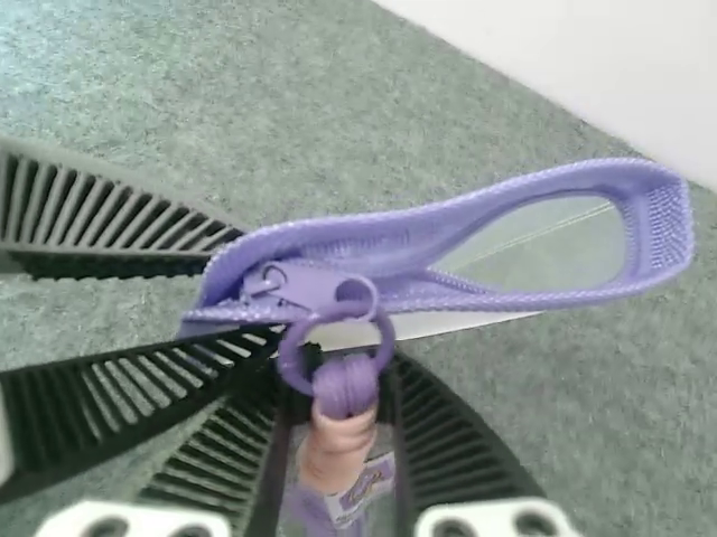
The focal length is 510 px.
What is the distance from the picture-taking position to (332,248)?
0.367 ft

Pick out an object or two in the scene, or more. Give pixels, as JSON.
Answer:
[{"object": "slider", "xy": [263, 280]}, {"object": "pouch", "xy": [371, 241]}]

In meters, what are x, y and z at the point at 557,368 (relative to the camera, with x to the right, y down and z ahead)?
(0.129, 0.066, 0.321)

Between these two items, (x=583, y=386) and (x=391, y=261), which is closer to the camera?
(x=391, y=261)

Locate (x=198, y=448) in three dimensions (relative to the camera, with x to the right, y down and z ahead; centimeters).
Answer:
(-2.8, 3.4, 9.3)

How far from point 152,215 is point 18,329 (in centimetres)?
20.7

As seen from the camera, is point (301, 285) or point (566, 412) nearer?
point (301, 285)

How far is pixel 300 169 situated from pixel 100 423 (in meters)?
0.28

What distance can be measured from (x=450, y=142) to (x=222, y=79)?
18.8 centimetres

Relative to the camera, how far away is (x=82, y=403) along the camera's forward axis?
0.367ft

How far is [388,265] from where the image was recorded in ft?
0.38

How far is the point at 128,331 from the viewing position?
29.4 centimetres

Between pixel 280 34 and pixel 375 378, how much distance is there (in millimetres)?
397

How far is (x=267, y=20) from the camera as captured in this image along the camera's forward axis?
1.459ft

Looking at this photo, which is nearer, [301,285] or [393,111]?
[301,285]

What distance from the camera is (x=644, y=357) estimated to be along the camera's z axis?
1.096ft

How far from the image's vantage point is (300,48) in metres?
0.43

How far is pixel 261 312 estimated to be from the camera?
117 millimetres
